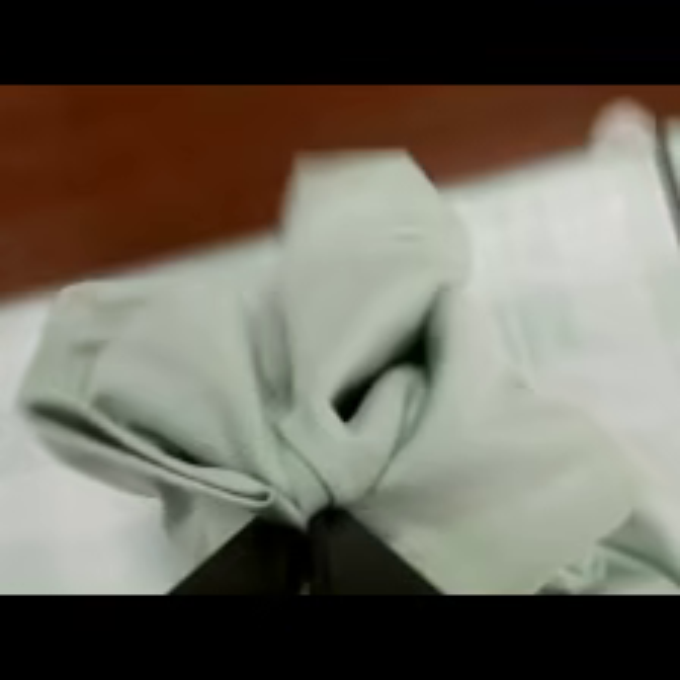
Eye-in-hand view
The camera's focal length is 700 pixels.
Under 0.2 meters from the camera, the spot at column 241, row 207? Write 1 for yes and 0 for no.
0
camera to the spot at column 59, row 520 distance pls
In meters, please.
About 0.411 meters.
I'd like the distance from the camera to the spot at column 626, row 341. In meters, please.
Looks like 0.381 meters.
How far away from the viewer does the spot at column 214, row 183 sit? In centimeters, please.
37.0 centimeters.
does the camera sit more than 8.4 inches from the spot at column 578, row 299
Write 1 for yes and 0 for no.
1
